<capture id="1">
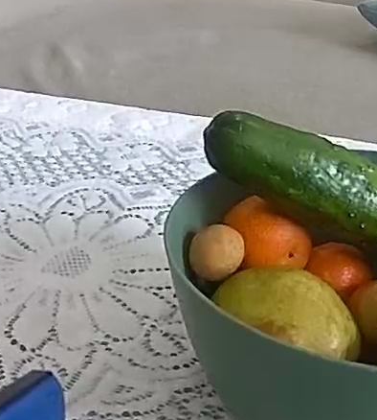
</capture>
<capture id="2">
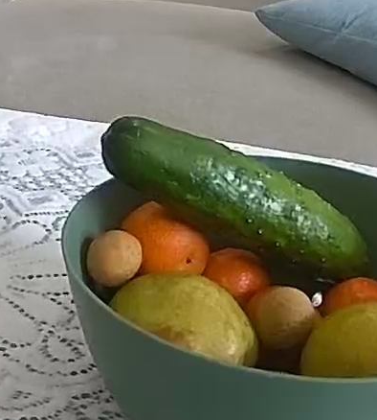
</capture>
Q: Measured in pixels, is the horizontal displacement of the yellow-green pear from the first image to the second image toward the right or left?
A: Left
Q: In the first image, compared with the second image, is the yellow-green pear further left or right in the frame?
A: Right
